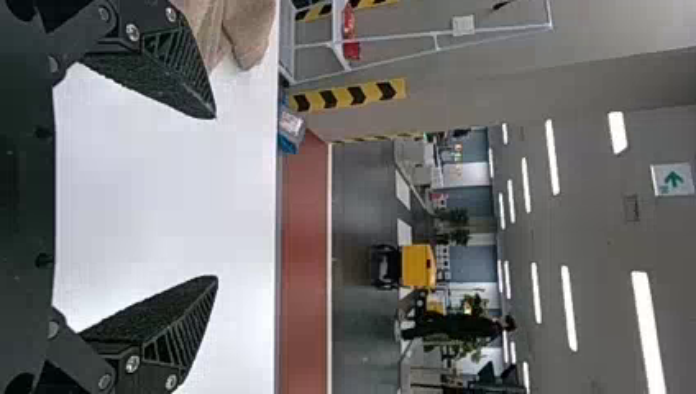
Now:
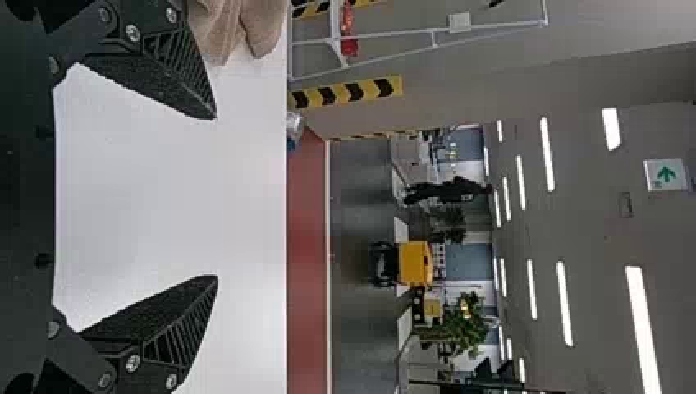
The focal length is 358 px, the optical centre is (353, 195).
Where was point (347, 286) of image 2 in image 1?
[349, 288]
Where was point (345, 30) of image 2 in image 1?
[347, 33]
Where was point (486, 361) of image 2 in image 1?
[490, 365]
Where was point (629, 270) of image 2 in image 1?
[635, 275]
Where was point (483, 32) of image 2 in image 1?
[487, 35]
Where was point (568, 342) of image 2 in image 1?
[573, 347]
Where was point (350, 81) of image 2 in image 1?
[352, 84]
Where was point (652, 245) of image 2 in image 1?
[658, 251]
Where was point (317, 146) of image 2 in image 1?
[319, 149]
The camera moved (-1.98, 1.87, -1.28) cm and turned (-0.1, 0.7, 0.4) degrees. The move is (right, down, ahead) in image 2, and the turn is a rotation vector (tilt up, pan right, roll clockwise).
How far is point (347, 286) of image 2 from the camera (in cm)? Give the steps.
In image 1: (349, 288)
Lens distortion: small
Without the rotation = (349, 288) rotated by (0.1, -0.7, -0.4) degrees = (345, 287)
Disparity in x = 345 - 347 = -2 px, too small to triangulate
Depth by eye ≈ 359.0 cm
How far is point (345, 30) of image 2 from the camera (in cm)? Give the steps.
In image 1: (347, 33)
Lens distortion: small
Without the rotation = (347, 33) rotated by (0.1, -0.7, -0.4) degrees = (341, 32)
Disparity in x = 341 - 345 = -4 px, too small to triangulate
Depth by eye ≈ 207.9 cm
